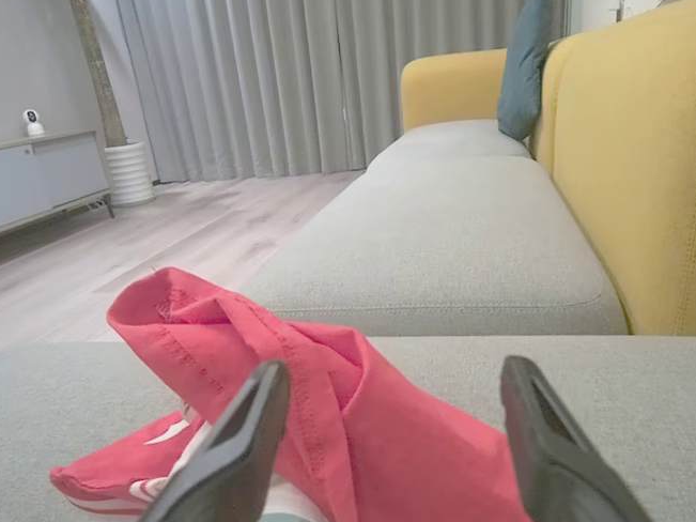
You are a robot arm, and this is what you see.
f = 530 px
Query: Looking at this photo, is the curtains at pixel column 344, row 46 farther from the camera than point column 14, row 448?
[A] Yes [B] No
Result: A
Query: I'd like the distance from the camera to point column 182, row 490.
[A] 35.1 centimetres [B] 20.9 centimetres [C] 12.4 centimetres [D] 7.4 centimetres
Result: D
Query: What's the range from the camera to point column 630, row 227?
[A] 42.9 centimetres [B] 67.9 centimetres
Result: B
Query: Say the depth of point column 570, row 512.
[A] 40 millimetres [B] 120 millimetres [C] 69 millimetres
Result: C
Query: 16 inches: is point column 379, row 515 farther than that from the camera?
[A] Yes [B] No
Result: B
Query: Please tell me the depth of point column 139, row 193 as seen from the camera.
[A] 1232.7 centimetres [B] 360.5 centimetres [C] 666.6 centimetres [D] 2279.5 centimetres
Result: B
